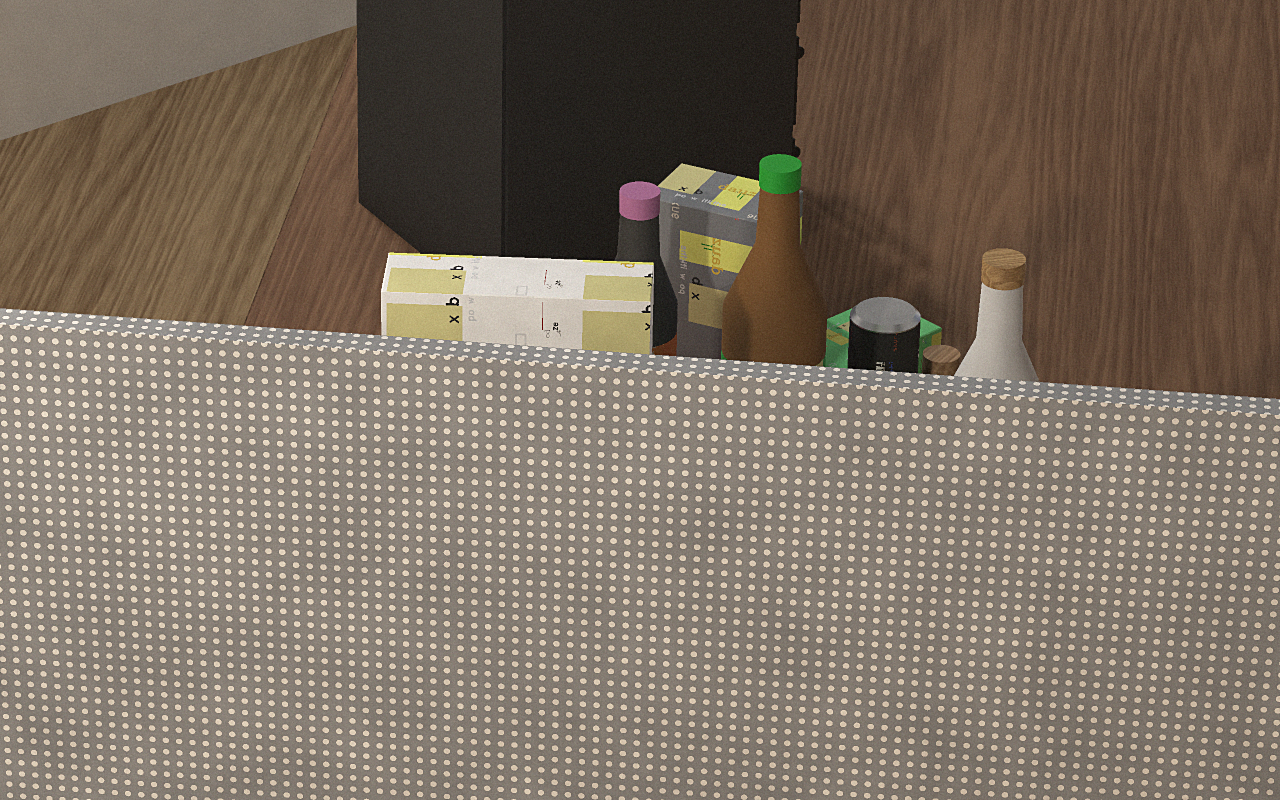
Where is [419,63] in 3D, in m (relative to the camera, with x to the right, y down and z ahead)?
(-0.177, -0.271, 3.867)

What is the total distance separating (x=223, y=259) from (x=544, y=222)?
6.193 feet

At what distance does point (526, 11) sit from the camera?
3728 millimetres

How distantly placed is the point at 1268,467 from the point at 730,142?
108.8 cm

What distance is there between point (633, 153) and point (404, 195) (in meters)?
0.216

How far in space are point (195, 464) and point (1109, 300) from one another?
114.9 cm

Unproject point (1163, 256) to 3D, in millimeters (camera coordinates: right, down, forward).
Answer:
(432, -118, 3971)

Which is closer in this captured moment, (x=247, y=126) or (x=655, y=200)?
(x=655, y=200)

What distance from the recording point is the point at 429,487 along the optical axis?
295.3 cm

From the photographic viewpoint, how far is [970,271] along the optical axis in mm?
3940

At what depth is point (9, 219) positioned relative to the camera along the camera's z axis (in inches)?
226.33

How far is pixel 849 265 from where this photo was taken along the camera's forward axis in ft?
12.945

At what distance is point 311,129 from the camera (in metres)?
5.979

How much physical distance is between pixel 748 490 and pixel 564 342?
398 millimetres

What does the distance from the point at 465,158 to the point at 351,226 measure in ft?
0.617

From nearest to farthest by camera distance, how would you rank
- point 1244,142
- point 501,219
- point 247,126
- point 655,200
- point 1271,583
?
point 1271,583 < point 655,200 < point 501,219 < point 1244,142 < point 247,126

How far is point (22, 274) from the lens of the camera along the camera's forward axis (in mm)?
5626

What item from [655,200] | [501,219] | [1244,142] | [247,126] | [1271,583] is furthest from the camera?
[247,126]

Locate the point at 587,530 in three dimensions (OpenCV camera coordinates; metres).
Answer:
(-0.032, 0.080, 2.955)

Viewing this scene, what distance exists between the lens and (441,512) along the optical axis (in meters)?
2.961

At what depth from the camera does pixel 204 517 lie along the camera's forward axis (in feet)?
9.782
